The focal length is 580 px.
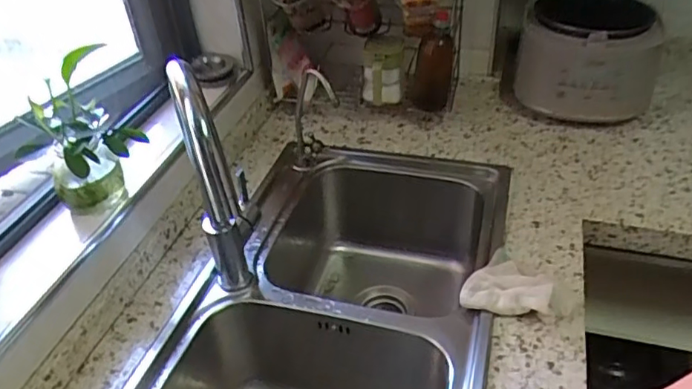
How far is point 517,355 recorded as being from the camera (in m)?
0.685

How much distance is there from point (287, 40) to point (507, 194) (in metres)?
0.488

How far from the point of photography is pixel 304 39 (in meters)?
1.096

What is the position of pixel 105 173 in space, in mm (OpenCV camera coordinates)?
(-315, -28, 760)

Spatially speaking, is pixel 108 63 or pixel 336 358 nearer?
pixel 336 358

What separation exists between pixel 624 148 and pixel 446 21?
38.5 cm

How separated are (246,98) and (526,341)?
647 mm

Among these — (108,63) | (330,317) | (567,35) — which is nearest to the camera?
(330,317)

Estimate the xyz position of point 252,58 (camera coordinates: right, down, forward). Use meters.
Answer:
(-0.170, -0.249, 1.058)

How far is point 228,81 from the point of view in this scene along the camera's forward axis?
1.018 metres

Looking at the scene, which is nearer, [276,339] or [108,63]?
[276,339]

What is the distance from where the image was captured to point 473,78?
1.132 metres

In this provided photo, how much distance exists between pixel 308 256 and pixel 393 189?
21.3 centimetres

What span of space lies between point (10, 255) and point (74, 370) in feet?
0.519

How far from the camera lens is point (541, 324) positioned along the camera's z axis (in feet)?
2.341

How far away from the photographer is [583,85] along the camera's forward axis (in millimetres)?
1000

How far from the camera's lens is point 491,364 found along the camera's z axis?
2.220ft

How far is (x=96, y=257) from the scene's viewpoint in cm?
72.9

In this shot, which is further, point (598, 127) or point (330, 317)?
point (598, 127)

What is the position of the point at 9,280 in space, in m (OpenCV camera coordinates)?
(-0.395, 0.101, 0.678)

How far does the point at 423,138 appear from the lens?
1.054m

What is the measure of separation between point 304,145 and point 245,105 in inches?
5.58

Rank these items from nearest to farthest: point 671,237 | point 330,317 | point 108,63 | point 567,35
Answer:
point 330,317 → point 671,237 → point 567,35 → point 108,63
